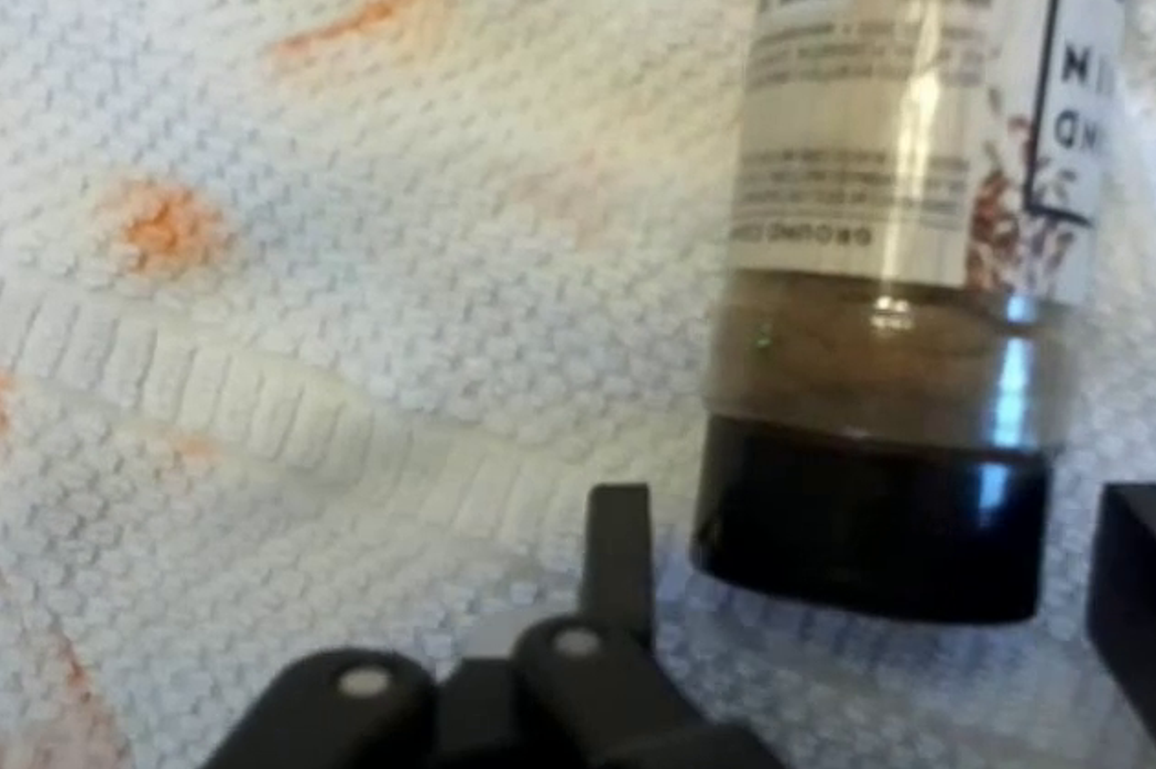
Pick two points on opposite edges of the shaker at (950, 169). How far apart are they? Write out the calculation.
Actual size ≈ 4.5 cm
Edge pixels: (739, 144), (1106, 189)
Apparent size = √((1106 − 739)² + (189 − 144)²) = 370 px
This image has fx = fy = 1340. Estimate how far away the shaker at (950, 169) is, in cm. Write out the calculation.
Depth = focal length × actual size / apparent size = 1340 × 4.5 / 370 = 16.3 cm
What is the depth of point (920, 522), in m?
0.150
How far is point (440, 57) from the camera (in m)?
0.191
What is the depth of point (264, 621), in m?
0.193
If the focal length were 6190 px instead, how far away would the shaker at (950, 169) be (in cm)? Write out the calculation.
Depth = focal length × actual size / apparent size = 6190 × 4.5 / 370 = 75.3 cm
